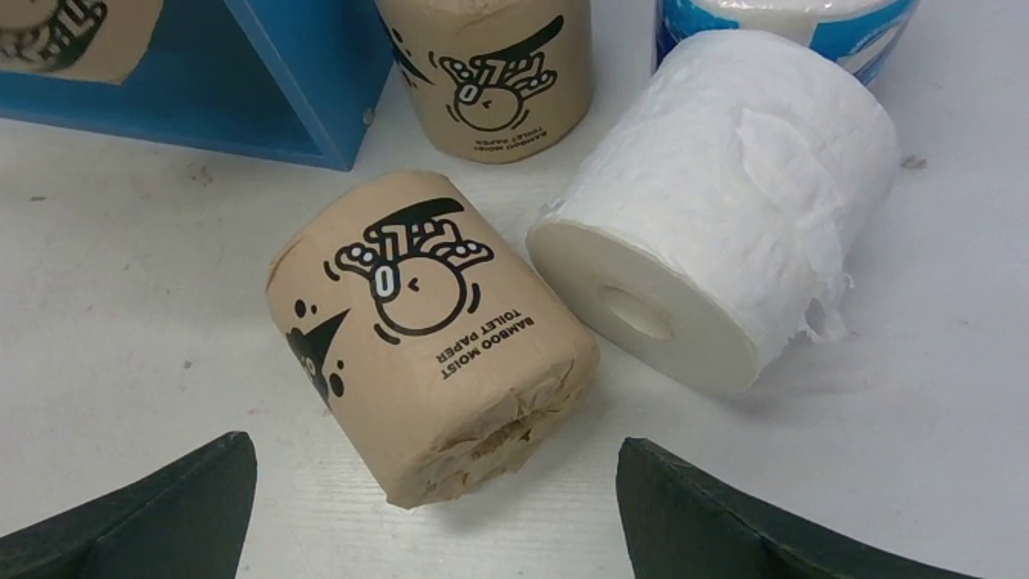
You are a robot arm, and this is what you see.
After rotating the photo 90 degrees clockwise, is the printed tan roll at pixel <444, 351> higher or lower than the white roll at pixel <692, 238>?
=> Higher.
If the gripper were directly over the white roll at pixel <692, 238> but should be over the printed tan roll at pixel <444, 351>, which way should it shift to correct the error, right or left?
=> Left.
